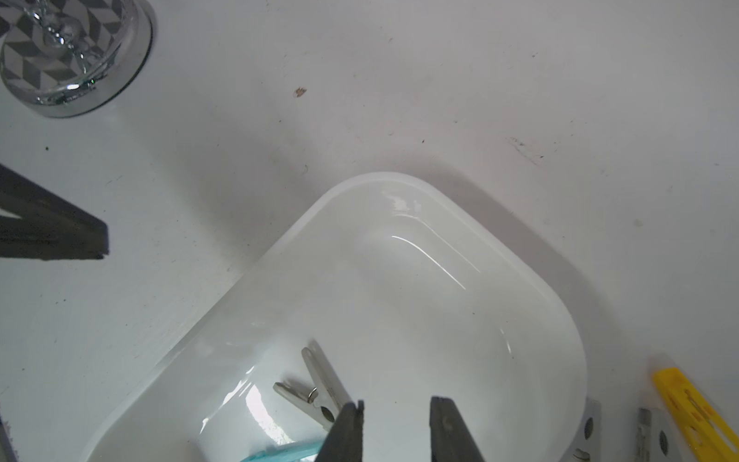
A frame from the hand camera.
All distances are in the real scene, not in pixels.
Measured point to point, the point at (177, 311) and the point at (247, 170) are 116 mm apart.
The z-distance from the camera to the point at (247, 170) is 262 mm.
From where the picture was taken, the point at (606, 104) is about 256 mm away.
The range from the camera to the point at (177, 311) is 233 mm.
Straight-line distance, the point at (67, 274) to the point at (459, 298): 310 mm.
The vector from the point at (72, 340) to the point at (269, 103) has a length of 235 mm.
